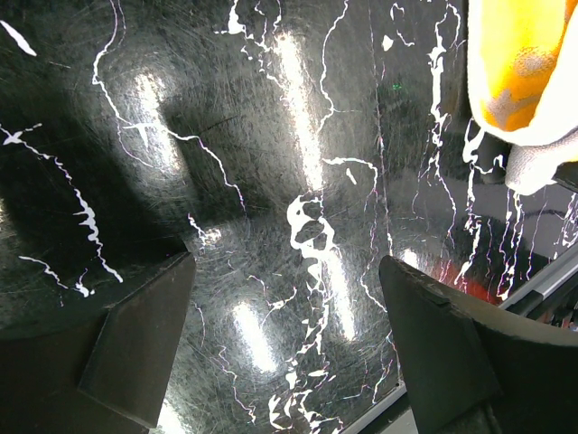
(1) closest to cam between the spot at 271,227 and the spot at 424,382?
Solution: spot at 424,382
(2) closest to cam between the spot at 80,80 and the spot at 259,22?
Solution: spot at 80,80
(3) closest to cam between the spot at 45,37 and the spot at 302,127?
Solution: spot at 45,37
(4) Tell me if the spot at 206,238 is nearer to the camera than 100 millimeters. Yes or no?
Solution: No
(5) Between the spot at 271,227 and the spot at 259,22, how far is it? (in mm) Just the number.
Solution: 86
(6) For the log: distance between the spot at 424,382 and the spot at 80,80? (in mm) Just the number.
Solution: 142
